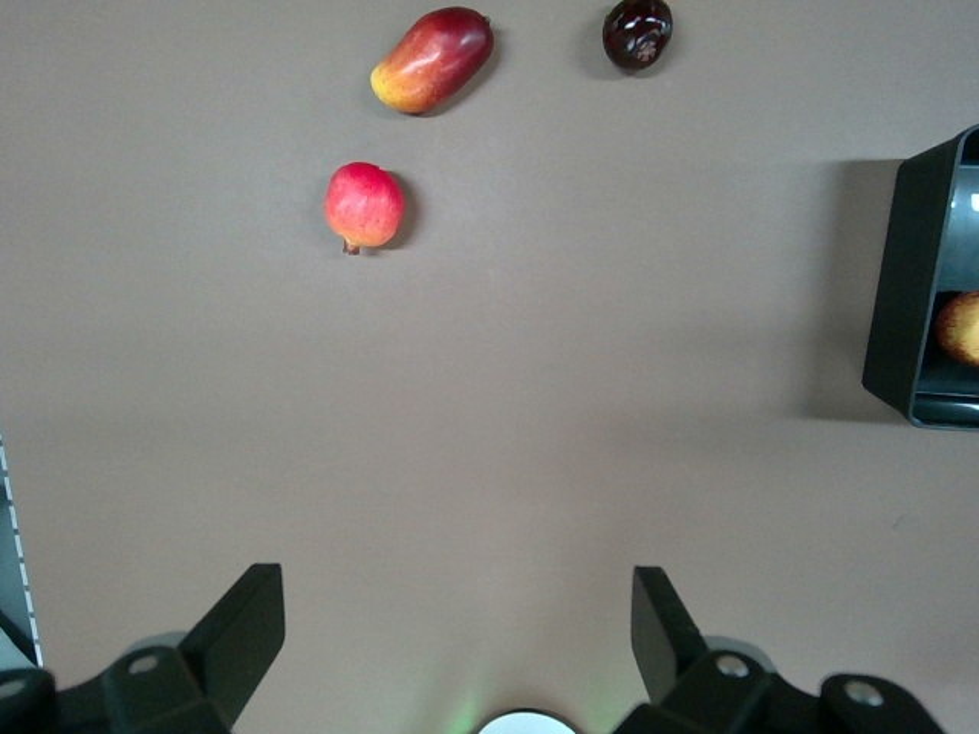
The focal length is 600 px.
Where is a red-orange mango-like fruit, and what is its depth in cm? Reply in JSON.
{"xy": [435, 58], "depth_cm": 52.9}
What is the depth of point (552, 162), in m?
0.586
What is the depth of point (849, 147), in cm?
55.2
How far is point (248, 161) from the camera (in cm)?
62.3
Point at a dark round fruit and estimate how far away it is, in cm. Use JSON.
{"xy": [635, 32], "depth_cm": 51.1}
